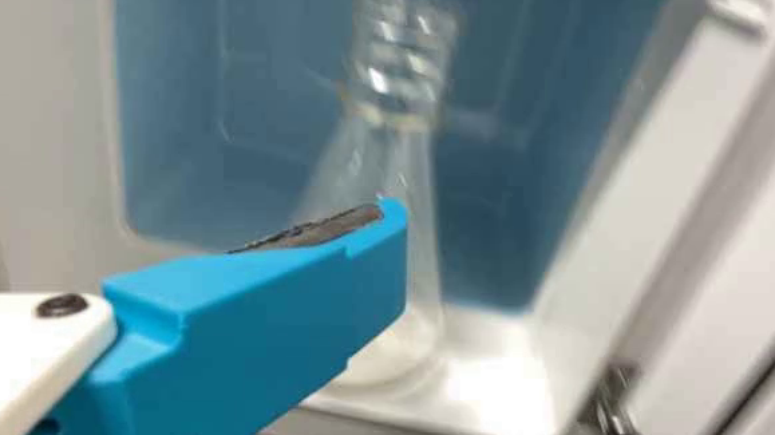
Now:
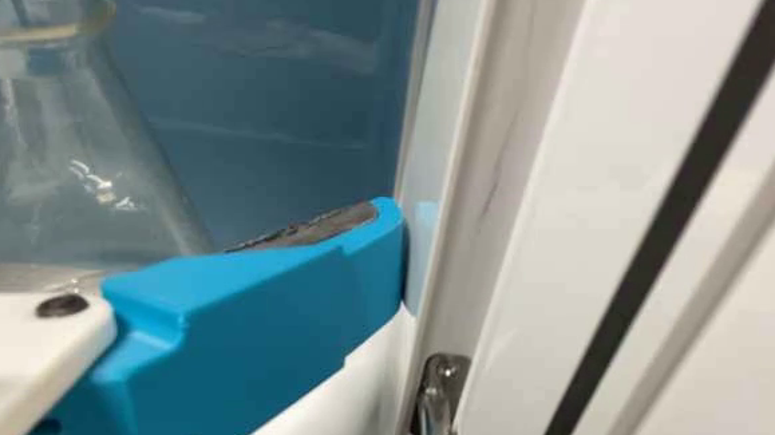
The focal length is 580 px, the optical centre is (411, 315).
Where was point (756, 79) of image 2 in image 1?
out of view
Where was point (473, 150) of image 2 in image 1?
[691, 225]
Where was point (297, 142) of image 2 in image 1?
[449, 198]
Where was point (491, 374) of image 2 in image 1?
[673, 376]
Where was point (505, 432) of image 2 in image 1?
[681, 417]
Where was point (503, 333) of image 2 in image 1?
[690, 348]
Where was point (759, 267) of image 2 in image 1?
out of view
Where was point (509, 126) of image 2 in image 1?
[721, 214]
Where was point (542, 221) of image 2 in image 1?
[740, 275]
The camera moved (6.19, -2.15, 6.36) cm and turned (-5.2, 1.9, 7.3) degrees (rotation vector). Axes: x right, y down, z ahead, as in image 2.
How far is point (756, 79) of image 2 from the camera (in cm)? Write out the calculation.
Match in image 1: out of view, so can't triangulate
Estimated depth ≈ 6.7 cm
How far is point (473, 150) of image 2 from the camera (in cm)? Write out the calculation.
Match in image 1: (691, 225)
Lens distortion: small
With the camera's turn undone = (691, 225) rotated by (5.2, -1.9, -7.3) degrees = (656, 138)
Parallax in x = 656 - 473 = 183 px
Pixels from centre = 656 - 411 = 245 px
Depth = (focal length · move right - pixels from centre · move ahead) / parallax = (580 · 6.19 - 245 · 6.36) / 183 = (3590.2 - 1558.2) / 183 = 2032 / 183 = 11.1 cm
